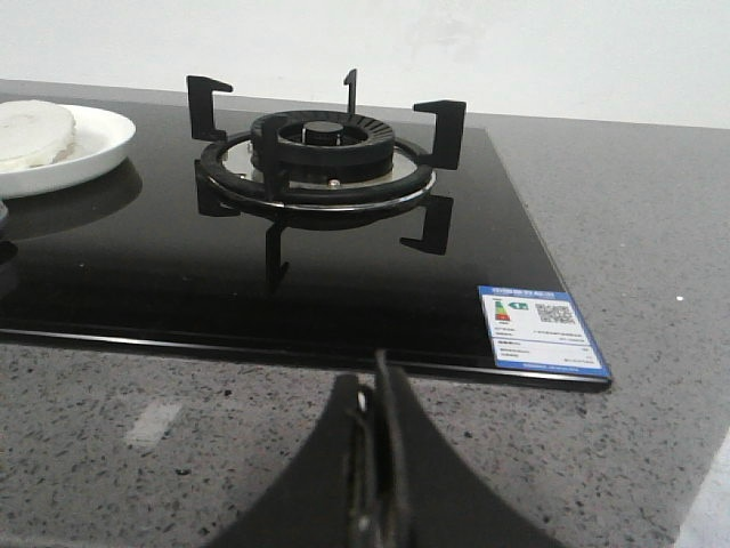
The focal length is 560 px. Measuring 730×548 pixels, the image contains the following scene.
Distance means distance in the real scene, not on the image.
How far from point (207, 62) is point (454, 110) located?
1.344ft

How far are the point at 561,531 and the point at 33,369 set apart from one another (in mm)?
199

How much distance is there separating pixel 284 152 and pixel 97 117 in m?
0.183

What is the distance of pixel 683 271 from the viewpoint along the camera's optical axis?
0.334 metres

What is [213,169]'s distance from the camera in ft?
1.302

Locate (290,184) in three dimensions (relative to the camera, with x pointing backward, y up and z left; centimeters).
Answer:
(-38.6, 5.2, 4.9)

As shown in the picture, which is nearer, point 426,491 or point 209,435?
point 426,491

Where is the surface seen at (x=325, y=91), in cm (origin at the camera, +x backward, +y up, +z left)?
(-69.2, 20.7, 4.4)

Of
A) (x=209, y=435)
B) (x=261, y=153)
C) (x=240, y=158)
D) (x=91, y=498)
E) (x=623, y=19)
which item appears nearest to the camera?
(x=91, y=498)

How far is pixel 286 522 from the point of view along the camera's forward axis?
0.212 feet

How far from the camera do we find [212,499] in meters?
0.174

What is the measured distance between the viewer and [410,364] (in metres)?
0.229

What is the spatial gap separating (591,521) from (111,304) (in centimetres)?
21.1

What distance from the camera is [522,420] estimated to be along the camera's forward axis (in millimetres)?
211

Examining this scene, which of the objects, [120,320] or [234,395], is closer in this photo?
[234,395]

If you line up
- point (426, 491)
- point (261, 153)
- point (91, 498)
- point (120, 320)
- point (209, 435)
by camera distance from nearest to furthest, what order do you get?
point (426, 491) < point (91, 498) < point (209, 435) < point (120, 320) < point (261, 153)

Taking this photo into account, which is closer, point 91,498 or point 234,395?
point 91,498

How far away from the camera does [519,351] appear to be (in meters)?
0.239

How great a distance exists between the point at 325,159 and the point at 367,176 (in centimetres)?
3.4

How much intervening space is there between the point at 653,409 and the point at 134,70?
2.231 feet

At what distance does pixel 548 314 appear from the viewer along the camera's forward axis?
0.266m

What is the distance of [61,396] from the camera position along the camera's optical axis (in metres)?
0.209

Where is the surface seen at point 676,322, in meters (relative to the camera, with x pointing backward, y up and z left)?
(-0.282, -0.031, -0.157)
